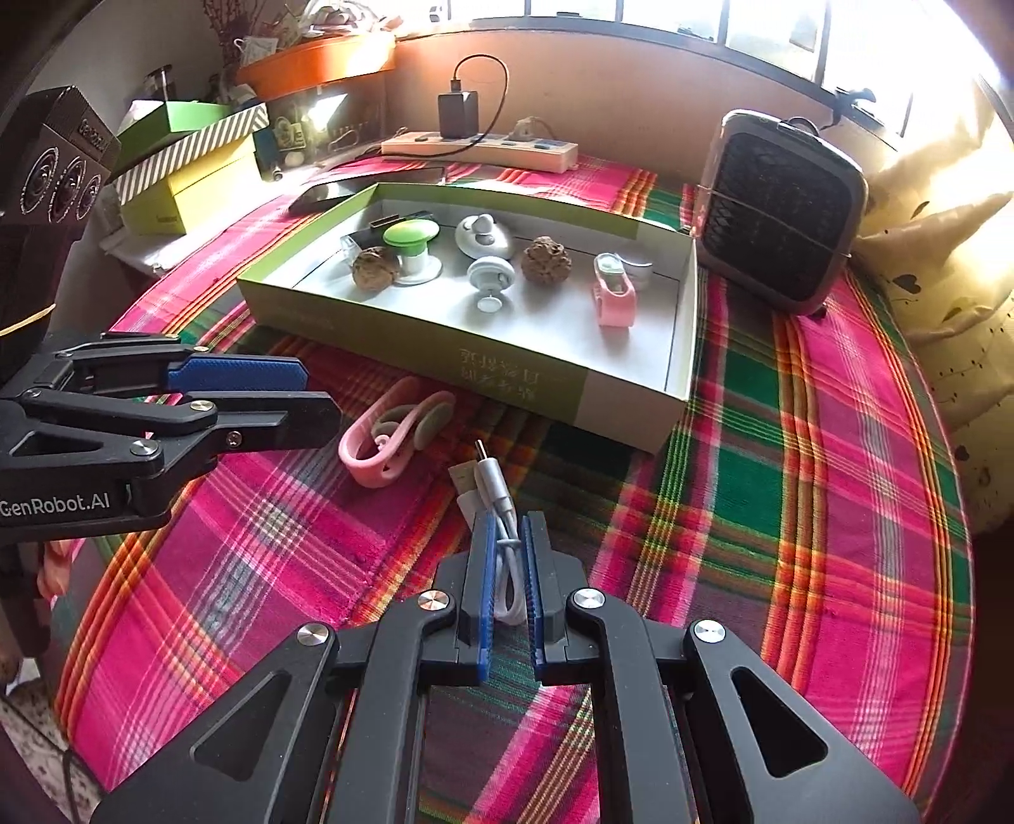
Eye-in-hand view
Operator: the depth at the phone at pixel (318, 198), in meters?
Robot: Maybe 0.309 meters.
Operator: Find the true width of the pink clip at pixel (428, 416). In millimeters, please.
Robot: My estimate is 25 millimeters.
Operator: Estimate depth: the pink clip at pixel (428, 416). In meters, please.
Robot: Around 0.152 meters.
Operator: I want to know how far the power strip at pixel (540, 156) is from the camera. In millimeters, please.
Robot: I'd say 360 millimeters.
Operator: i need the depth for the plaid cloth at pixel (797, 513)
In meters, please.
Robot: Depth: 0.136 meters.
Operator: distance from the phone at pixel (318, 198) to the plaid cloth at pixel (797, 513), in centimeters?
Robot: It comes to 44.8 centimeters.
